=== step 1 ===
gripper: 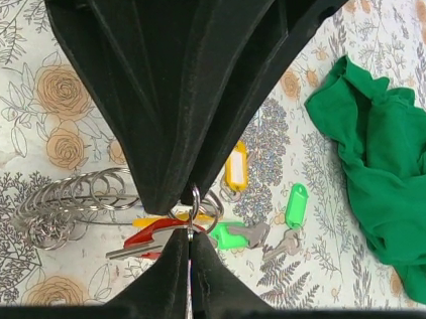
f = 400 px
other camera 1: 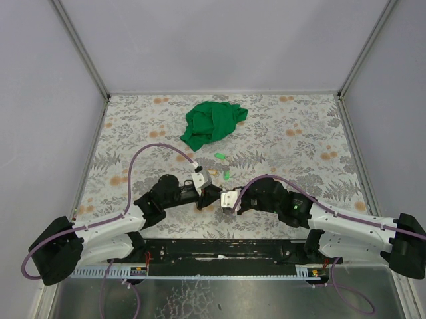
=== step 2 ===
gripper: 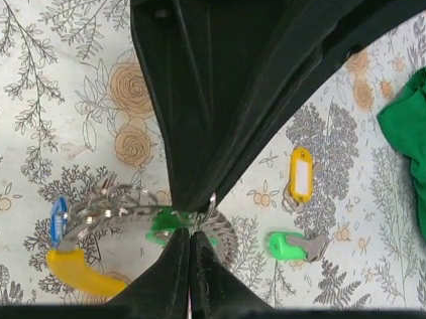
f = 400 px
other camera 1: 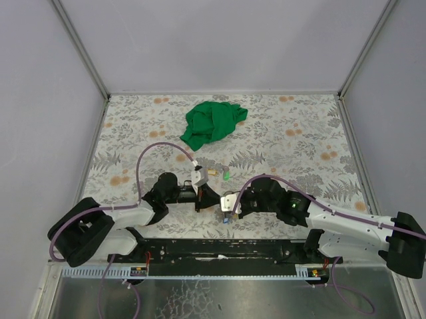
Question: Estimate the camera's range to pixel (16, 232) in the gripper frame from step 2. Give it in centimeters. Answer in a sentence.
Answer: It's about 22.4 centimetres away.

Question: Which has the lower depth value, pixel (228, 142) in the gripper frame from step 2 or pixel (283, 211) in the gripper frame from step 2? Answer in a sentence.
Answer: Pretty sure it's pixel (228, 142) in the gripper frame from step 2.

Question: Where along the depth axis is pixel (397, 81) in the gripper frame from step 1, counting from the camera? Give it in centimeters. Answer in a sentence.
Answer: Its depth is about 55.9 centimetres.

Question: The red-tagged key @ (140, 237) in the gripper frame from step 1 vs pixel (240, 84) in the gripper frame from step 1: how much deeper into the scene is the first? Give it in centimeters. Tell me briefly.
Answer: By about 3.9 centimetres.

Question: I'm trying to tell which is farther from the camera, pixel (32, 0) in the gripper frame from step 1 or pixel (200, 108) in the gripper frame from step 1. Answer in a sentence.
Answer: Pixel (32, 0) in the gripper frame from step 1 is farther.

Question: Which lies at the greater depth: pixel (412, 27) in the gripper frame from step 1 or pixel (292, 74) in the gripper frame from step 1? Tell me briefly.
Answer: Looks like pixel (412, 27) in the gripper frame from step 1.

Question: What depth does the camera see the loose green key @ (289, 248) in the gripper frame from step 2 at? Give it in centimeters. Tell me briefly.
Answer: Roughly 31.3 centimetres.

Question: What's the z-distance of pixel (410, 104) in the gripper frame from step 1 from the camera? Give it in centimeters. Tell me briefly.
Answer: Maybe 52.6 centimetres.

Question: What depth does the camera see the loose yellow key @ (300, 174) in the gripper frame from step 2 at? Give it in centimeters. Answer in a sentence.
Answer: It's 33.8 centimetres away.

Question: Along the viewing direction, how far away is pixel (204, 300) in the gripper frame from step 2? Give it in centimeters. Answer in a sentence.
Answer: Pixel (204, 300) in the gripper frame from step 2 sits about 8.0 centimetres away.

